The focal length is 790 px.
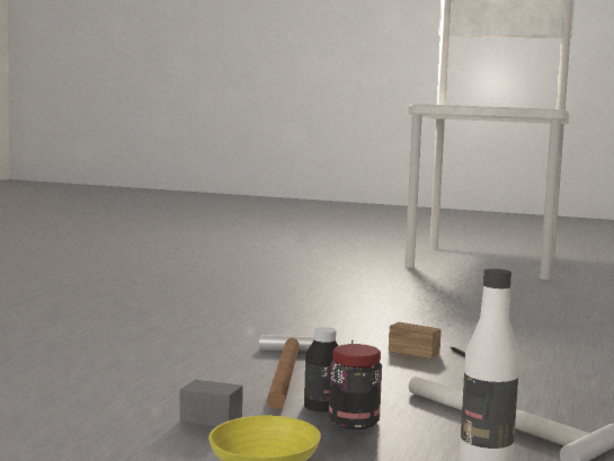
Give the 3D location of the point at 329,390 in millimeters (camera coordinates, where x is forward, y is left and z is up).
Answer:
(1063, -31, -215)

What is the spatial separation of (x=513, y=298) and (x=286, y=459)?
1.125 meters

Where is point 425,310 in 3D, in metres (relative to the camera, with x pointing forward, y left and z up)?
(1.687, -0.255, -0.173)

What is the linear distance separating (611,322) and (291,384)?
793mm

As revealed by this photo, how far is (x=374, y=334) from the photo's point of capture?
1.479 metres

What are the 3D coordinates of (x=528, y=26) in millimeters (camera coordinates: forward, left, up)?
(2412, -693, 639)

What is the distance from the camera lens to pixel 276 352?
134.6cm

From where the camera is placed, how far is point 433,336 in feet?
4.323

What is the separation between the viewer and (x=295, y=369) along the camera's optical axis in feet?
4.113

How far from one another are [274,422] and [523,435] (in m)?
0.318

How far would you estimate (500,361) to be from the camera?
0.833 metres

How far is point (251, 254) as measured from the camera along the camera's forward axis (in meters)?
2.382

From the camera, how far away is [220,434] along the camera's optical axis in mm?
917

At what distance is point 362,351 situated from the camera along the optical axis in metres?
1.011

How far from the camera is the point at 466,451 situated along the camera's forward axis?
861 millimetres
